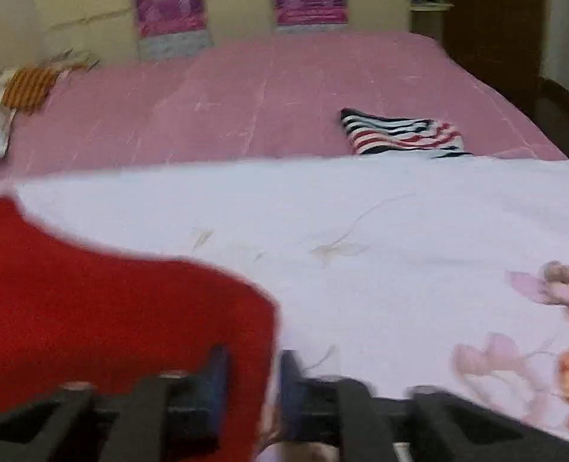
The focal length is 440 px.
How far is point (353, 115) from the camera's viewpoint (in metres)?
0.92

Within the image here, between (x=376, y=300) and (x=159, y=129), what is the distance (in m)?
0.92

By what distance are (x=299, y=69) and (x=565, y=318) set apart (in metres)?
1.21

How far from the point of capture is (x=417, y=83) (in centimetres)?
112.7

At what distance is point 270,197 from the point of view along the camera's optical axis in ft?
0.85

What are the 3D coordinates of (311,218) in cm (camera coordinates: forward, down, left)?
(24.1, -0.7, -1.5)

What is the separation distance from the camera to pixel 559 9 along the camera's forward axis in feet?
8.03

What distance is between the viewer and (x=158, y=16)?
2.18 meters

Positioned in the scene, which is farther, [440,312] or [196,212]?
[196,212]

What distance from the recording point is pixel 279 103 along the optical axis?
1038 millimetres

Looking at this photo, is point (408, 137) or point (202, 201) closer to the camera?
point (202, 201)

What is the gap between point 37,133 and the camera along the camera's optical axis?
49.69 inches

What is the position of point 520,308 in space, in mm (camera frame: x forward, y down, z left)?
(178, 33, -107)

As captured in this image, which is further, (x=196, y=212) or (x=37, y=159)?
(x=37, y=159)

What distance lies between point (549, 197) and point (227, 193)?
7.96 inches

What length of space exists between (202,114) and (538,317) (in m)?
0.96

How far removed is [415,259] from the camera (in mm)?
209

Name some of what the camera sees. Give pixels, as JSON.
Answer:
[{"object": "red cloth", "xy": [38, 321]}]
